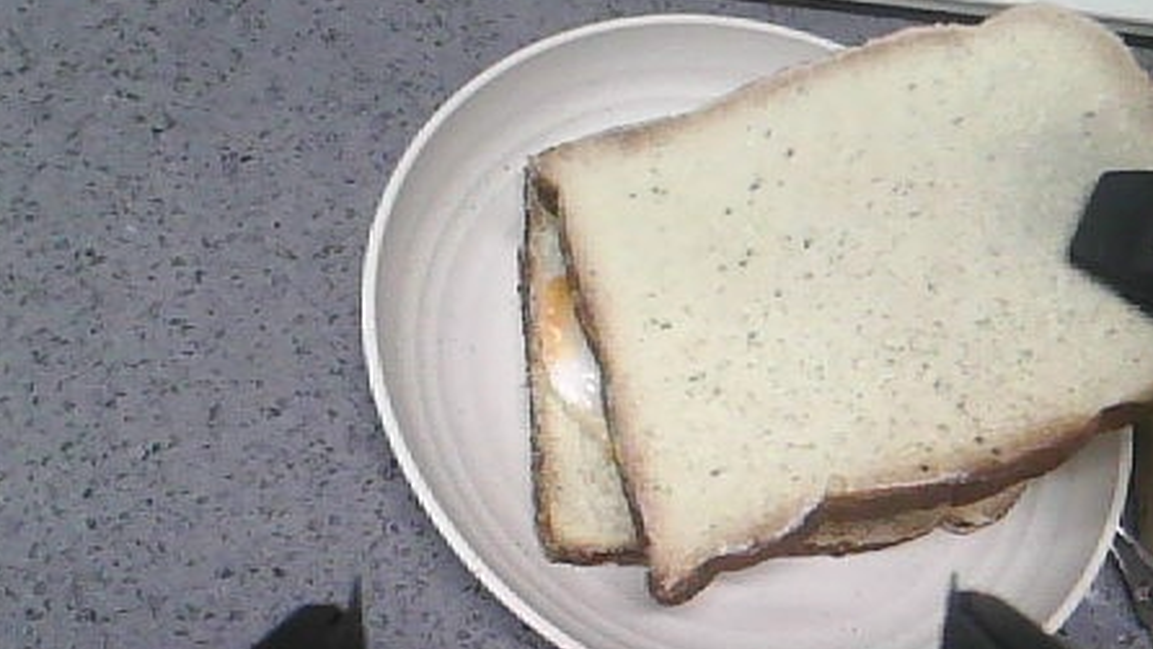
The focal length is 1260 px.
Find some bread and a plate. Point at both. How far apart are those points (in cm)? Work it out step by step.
Bread: pixel (836, 311), depth ≈ 28.0 cm
Plate: pixel (789, 642), depth ≈ 30.4 cm
Difference in the image plane ≈ 7.8 cm
Depth difference = 30.4 - 28.0 = 2.4 cm
Straight-line distance = sqrt(difference in the image plane^2 + depth difference^2) = sqrt(7.8^2 + 2.4^2) = 8.2 cm
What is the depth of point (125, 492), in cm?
28.6
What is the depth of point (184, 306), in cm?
31.0
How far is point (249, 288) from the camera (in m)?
0.32
